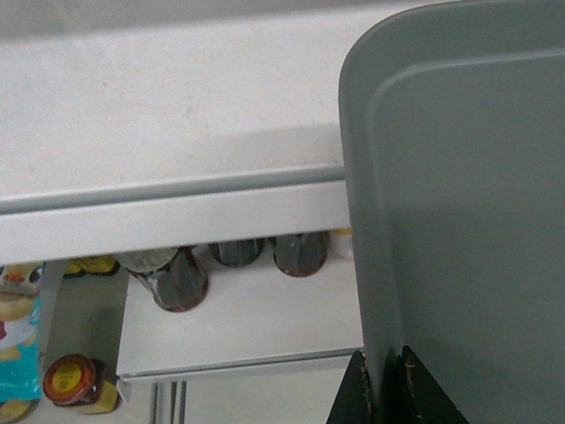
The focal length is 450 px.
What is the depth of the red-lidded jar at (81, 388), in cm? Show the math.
Physical size ~ 7.9 cm
Opposite edges: (75, 410), (90, 359)
Size in pixels = sqrt((90 - 75)**2 + (410 - 359)**2) = 53 px
Depth = focal length * physical size / size in pixels = 450 * 7.9 / 53 = 67.1 cm
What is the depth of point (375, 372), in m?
0.088
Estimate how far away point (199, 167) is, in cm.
23.8
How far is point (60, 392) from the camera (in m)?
0.628
